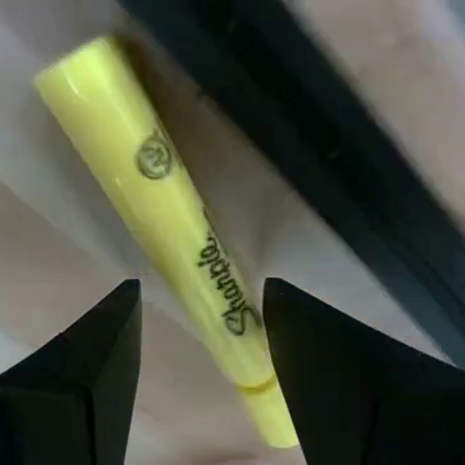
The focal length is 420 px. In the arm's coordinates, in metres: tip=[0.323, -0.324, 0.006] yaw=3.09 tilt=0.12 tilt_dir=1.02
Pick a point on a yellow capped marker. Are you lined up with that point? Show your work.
Yellow capped marker: at (172, 221)
Going straight down, the gripper lands at: (211, 301)
Offset right in the image ≈ -0.010 m
Offset up in the image ≈ 0.026 m
Image right, in the arm's axes = (cos(yaw), sin(yaw)) = (cos(3.09), sin(3.09)) = (-0.999, 0.052)
Image up, in the arm's axes = (-sin(yaw), cos(yaw)) = (-0.052, -0.999)
Move = offset right * image right + offset up * image up = -0.010 * (-0.999, 0.052) + 0.026 * (-0.052, -0.999) = (0.009, -0.026) m
New position = tip + move = (0.323, -0.324) + (0.009, -0.026) = (0.332, -0.350) m
Length of the move = sqrt(0.009^2 + (-0.026)^2) = 0.028 m
Lined up (within 0.02 m)? 0.028 >= 0.02, so no
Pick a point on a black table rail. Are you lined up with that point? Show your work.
Black table rail: at (327, 181)
Going straight down, the gripper lands at: (211, 301)
Offset right in the image ≈ 0.023 m
Offset up in the image ≈ 0.034 m
Image right, in the arm's axes = (cos(yaw), sin(yaw)) = (cos(3.09), sin(3.09)) = (-0.999, 0.052)
Image up, in the arm's axes = (-sin(yaw), cos(yaw)) = (-0.052, -0.999)
Move = offset right * image right + offset up * image up = 0.023 * (-0.999, 0.052) + 0.034 * (-0.052, -0.999) = (-0.025, -0.033) m
New position = tip + move = (0.323, -0.324) + (-0.025, -0.033) = (0.298, -0.357) m
Length of the move = sqrt((-0.025)^2 + (-0.033)^2) = 0.041 m
Lined up (within 0.02 m)? 0.041 >= 0.02, so no
